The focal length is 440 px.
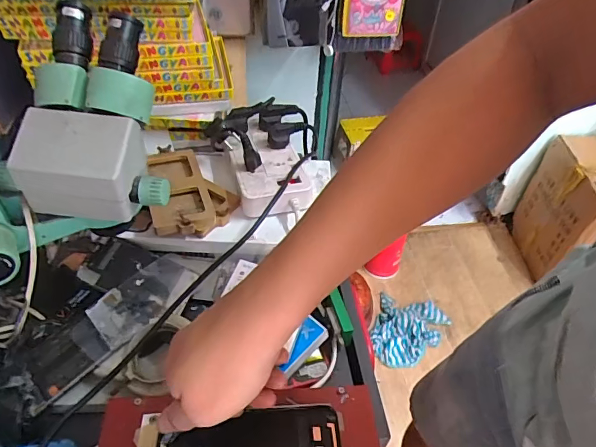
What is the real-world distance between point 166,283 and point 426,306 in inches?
46.25

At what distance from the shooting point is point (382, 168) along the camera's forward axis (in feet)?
0.937

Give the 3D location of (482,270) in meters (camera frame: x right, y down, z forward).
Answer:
(0.694, 0.179, 1.645)

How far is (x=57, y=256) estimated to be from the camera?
22.93 inches

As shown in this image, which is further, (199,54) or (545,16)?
(199,54)

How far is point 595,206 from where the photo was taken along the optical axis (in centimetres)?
135.0

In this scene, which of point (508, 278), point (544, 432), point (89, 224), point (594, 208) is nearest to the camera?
point (544, 432)

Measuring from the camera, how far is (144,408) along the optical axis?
42.1cm

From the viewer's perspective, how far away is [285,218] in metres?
0.626

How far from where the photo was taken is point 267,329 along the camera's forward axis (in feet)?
0.925

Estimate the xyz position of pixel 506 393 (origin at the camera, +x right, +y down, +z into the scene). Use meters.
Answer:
(0.225, 0.183, 0.470)

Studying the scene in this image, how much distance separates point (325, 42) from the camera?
45.18 inches

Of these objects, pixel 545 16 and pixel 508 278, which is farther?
pixel 508 278

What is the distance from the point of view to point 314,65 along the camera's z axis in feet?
4.394

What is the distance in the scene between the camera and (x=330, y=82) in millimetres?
1599

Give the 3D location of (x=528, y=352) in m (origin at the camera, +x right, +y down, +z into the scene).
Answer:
(0.243, 0.136, 0.461)

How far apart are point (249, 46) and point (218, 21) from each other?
0.446 feet

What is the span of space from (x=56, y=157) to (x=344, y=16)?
930 millimetres

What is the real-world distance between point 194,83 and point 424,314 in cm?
114.5

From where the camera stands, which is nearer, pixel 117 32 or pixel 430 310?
pixel 117 32

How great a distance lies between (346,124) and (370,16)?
98.4cm

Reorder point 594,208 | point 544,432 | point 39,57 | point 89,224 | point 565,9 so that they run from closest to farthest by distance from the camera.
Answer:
point 565,9 < point 544,432 < point 89,224 < point 39,57 < point 594,208

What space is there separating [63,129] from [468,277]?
1490mm
